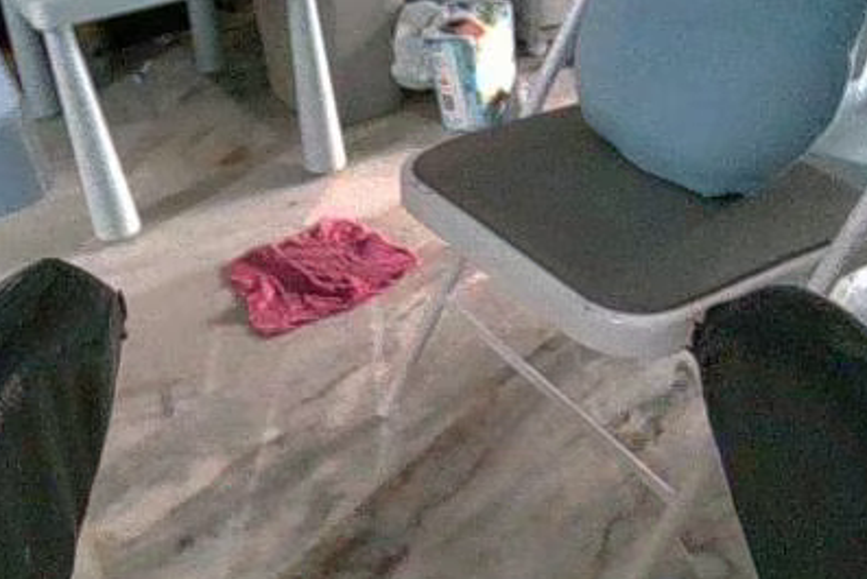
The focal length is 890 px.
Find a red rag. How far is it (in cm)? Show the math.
Location: (317, 269)
Endpoints: (240, 304), (391, 242)
Apparent size = √((391 - 240)² + (304 - 242)²) = 163 px
Real size ≈ 27.4 cm
Distance = focal length · real size / apparent size = 890 · 27.4 / 163 = 149.6 cm
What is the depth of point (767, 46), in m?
0.748
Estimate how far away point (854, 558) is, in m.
0.075
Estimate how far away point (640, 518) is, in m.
1.004
